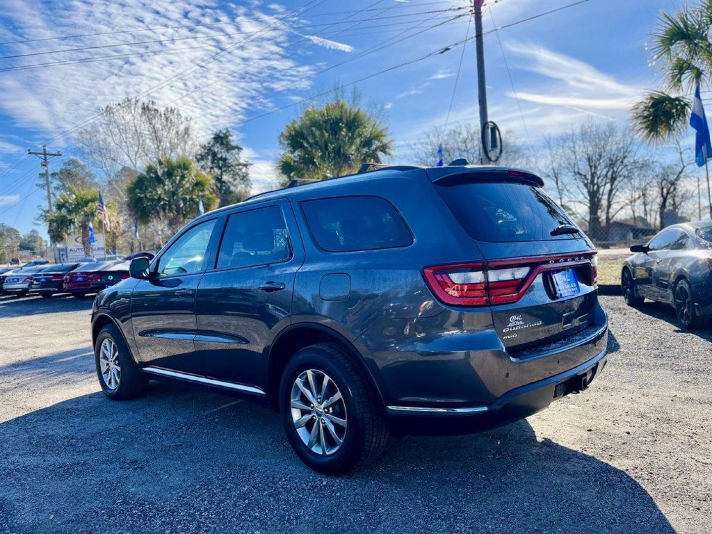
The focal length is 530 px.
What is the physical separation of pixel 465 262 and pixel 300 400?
4.90 ft

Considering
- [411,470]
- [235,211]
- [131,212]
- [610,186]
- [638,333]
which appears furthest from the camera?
[610,186]

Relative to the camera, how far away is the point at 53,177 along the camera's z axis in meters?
55.6

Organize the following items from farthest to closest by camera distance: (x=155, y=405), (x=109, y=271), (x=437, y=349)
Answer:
(x=109, y=271)
(x=155, y=405)
(x=437, y=349)

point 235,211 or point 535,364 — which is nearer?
point 535,364

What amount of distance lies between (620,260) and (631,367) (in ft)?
39.3

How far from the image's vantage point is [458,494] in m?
3.04

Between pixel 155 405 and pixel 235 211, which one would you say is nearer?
pixel 235 211

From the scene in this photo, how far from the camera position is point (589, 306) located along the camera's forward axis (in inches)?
140

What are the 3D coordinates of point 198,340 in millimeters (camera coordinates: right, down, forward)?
(-1279, 599, 4262)

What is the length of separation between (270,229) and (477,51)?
11191 millimetres

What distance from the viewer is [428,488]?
3127mm

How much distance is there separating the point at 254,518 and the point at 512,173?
2646mm

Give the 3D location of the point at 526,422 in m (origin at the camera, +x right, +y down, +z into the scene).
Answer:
(1.34, 1.22, 4.11)

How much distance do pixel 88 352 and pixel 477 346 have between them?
7.54 meters

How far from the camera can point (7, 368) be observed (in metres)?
7.53

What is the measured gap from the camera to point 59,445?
4.17m

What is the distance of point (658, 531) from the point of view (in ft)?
8.43

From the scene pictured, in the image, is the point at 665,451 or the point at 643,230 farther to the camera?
the point at 643,230

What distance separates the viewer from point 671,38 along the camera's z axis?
1195 centimetres

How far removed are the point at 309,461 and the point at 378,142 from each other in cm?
1959

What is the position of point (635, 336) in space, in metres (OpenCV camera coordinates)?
(3.63, 0.90, 6.85)

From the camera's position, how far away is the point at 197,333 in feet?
14.0
